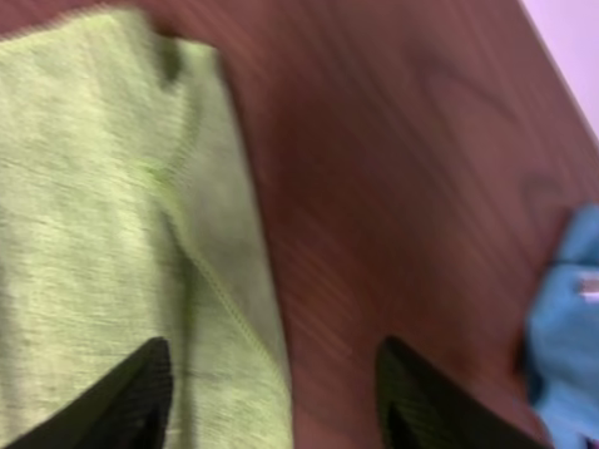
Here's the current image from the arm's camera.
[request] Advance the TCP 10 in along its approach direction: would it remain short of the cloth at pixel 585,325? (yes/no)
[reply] no
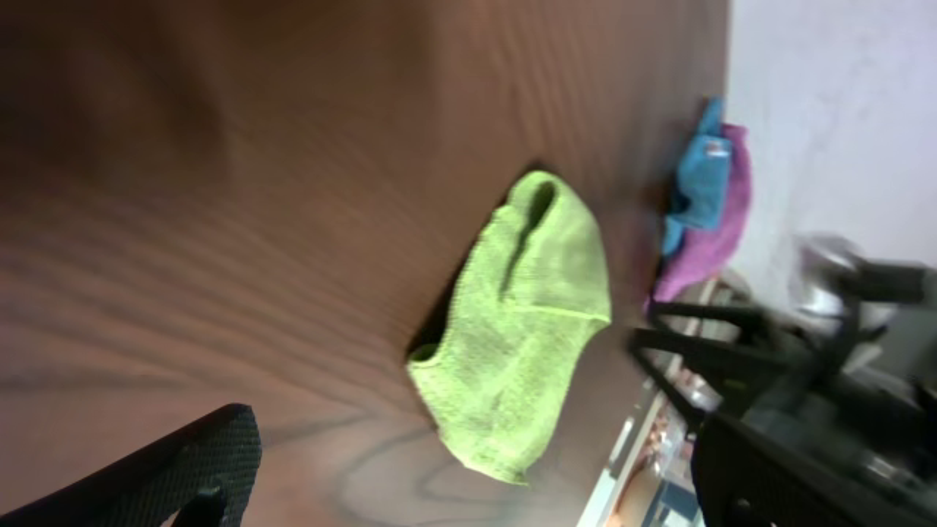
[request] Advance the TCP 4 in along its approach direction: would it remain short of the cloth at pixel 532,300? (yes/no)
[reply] yes
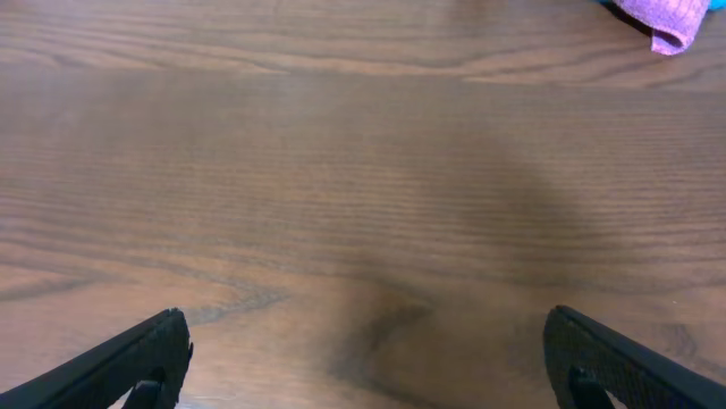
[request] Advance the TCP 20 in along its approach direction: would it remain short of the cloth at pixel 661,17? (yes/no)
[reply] no
